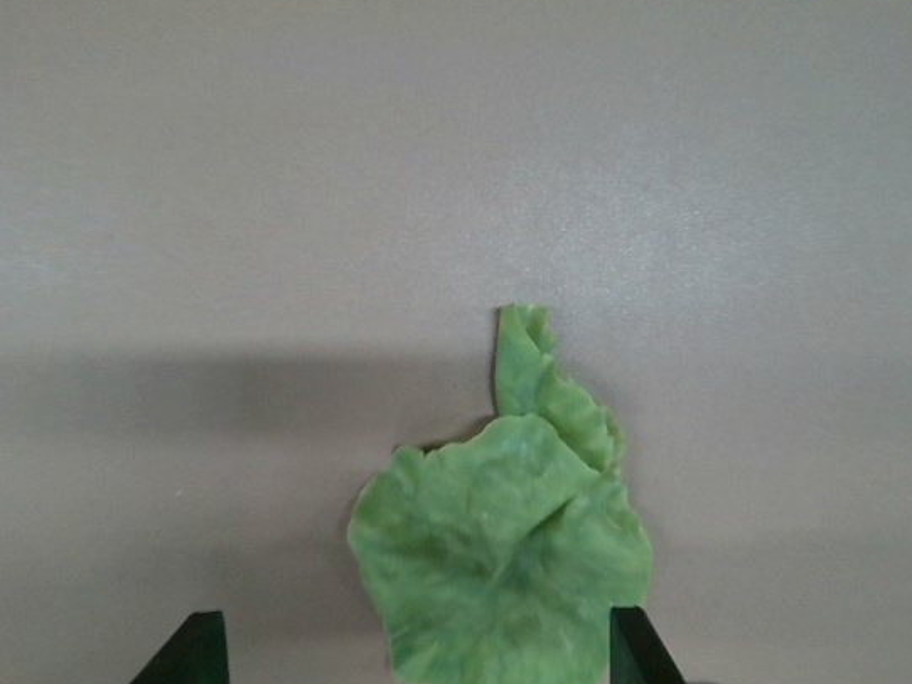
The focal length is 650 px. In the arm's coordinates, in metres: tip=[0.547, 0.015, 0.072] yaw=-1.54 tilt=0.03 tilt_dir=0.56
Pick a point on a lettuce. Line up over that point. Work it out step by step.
Lettuce: pixel (503, 561)
Where the gripper would land: (432, 536)
Offset right in the image ≈ 0.025 m
Offset up in the image ≈ -0.009 m
Image right, in the arm's axes = (cos(yaw), sin(yaw)) = (cos(-1.54), sin(-1.54)) = (0.031, -1.000)
Image up, in the arm's axes = (-sin(yaw), cos(yaw)) = (1.000, 0.031)
Move = offset right × image right + offset up × image up = 0.025 × (0.031, -1.000) + (-0.009) × (1.000, 0.031) = (-0.008, -0.025) m
New position = tip + move = (0.547, 0.015) + (-0.008, -0.025) = (0.539, -0.010) m
Length of the move = √((-0.008)² + (-0.025)²) = 0.026 m
Already lined up (within 0.02 m)? 0.026 ≥ 0.02, so no
